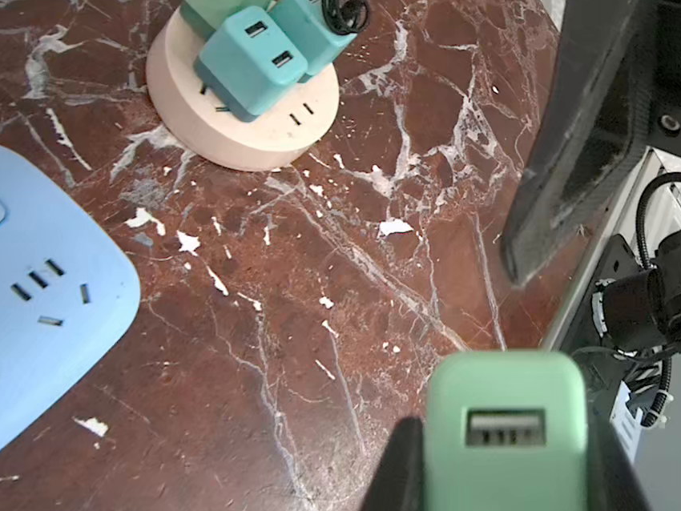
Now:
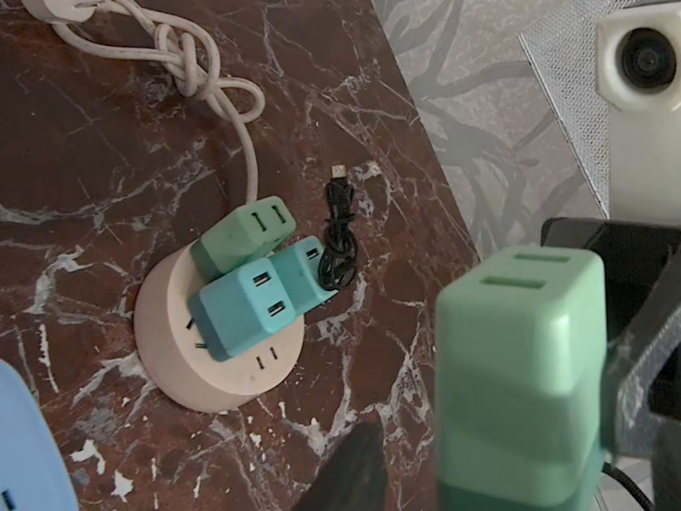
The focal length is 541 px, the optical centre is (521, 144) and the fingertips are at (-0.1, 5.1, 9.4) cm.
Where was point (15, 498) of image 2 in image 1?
[62, 264]
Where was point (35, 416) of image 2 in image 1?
[55, 192]
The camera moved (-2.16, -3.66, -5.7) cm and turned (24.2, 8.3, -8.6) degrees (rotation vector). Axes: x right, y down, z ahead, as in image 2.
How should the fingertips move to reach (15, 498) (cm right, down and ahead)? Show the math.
In image 1: (62, 264)
Lens distortion: small
Without the rotation = (62, 264) rotated by (-24.2, -8.3, 8.6) degrees = (-253, 482)
Parallax in x = -253 - 15 = -268 px
Pixels from centre = -253 - 521 = -774 px
Depth = (focal length * move right - pixels from centre * move ahead) / parallax = (541 * (-2.16) - (-774) * (-5.7)) / (-268) = (-1168.56 - 4411.8) / (-268) = -5580.36 / (-268) = 20.8 cm
Right of the camera: about -19.5 cm
Down from the camera: about 12.8 cm
From the fingertips = (right, down, depth) - fingertips = (-19.5, 12.8, 20.8) - (-0.1, 5.1, 9.4) = (-19.4, 7.7, 11.4) cm
Between the fingers? no
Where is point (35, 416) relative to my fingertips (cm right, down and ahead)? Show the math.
In image 1: (55, 192)
Lens distortion: small
Without the rotation = (55, 192) rotated by (-24.2, -8.3, 8.6) degrees = (-197, 372)
Parallax in x = -197 - 35 = -232 px
Pixels from centre = -197 - 521 = -718 px
Depth = (focal length * move right - pixels from centre * move ahead) / parallax = (541 * (-2.16) - (-718) * (-5.7)) / (-232) = (-1168.56 - 4092.6) / (-232) = -5261.16 / (-232) = 22.7 cm
Right of the camera: about -20.5 cm
Down from the camera: about 10.7 cm
From the fingertips = (right, down, depth) - fingertips = (-20.5, 10.7, 22.7) - (-0.1, 5.1, 9.4) = (-20.4, 5.6, 13.3) cm
Between the fingers? no
